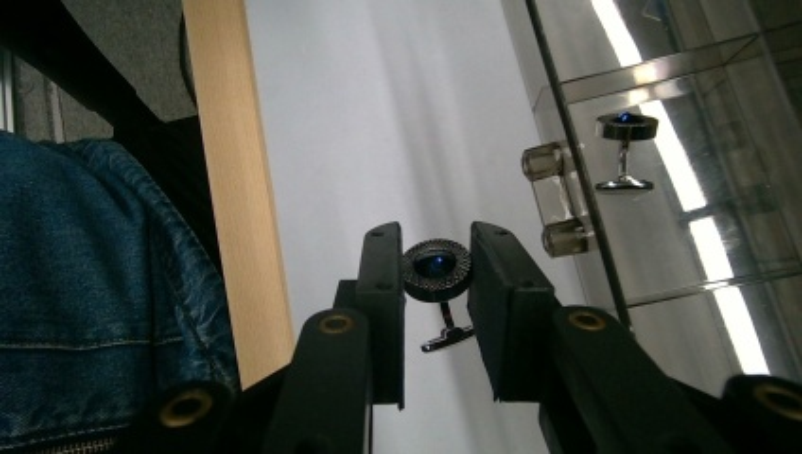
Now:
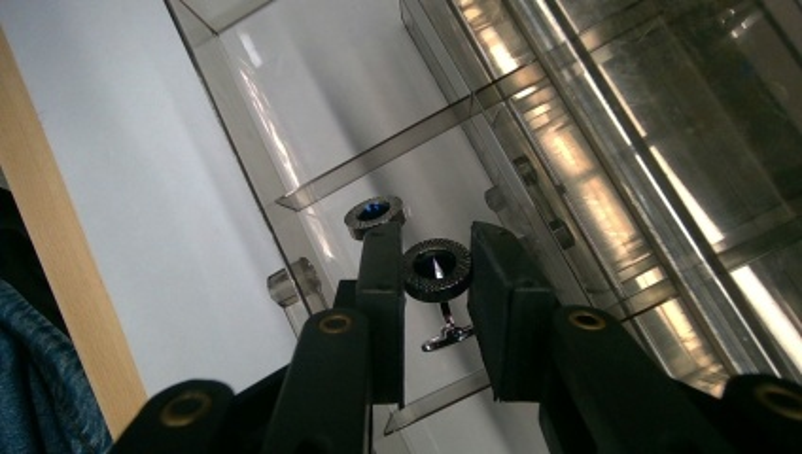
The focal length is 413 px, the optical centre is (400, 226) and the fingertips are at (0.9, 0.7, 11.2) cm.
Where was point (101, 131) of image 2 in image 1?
[305, 38]
